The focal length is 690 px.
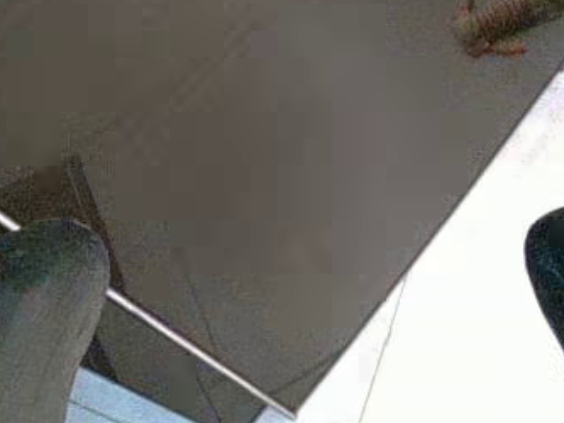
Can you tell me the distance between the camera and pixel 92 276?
0.10 metres

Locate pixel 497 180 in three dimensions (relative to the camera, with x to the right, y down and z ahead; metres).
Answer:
(0.243, -0.036, 0.777)

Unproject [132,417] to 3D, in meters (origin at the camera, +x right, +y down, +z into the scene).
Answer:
(-0.177, 0.244, 0.821)

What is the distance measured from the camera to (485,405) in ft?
2.15

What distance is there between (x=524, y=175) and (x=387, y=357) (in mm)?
258

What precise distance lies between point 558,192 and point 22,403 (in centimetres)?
75.2

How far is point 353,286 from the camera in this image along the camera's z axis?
0.73 m

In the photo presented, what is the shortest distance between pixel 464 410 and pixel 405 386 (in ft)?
0.20

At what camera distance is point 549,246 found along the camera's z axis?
0.314 ft

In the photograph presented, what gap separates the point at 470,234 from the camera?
0.76m

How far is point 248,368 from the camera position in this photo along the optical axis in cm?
67.1

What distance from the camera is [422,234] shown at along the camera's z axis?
0.77m

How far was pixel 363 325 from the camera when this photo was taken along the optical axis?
0.76 meters

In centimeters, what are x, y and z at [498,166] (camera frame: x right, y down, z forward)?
(24.8, -5.2, 78.3)

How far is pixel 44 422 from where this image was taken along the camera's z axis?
74 millimetres
